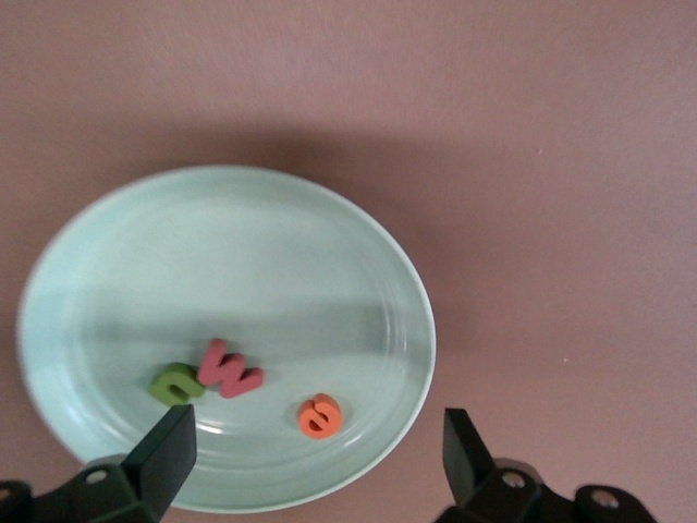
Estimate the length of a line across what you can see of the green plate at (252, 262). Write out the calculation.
Physical span: about 19.8 cm
Edges: (48, 249), (410, 425)
Apparent span = sqrt((410 - 48)^2 + (425 - 249)^2) = 403 px
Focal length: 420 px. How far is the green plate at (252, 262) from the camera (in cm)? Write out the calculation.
Depth = focal length * physical span / apparent span = 420 * 19.8 / 403 = 20.6 cm
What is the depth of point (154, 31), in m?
0.18
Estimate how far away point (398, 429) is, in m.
0.24
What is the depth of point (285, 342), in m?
0.23
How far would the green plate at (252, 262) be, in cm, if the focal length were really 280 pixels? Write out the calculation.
Depth = focal length * physical span / apparent span = 280 * 19.8 / 403 = 13.8 cm
